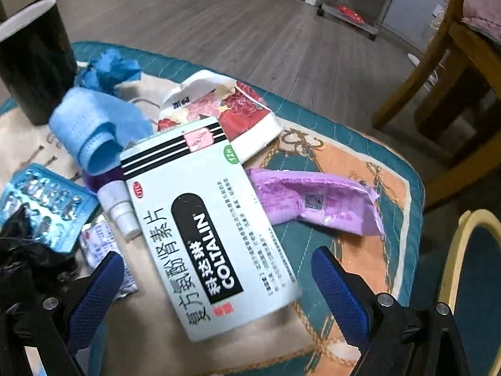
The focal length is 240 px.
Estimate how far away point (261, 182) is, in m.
0.16
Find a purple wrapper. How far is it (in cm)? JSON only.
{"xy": [328, 200], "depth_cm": 15.3}
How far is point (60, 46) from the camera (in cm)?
15.4
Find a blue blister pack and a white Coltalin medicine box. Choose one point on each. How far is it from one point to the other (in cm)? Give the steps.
Blue blister pack: pixel (59, 205), depth ≈ 15.0 cm
White Coltalin medicine box: pixel (225, 271), depth ≈ 12.4 cm
Offset across the image ≈ 13.0 cm
Depth offset = 15.0 − 12.4 = 2.6 cm
Straight-line distance = √(offset across the image² + depth offset²) = √(13.0² + 2.6²) = 13.3 cm
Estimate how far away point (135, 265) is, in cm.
14.7
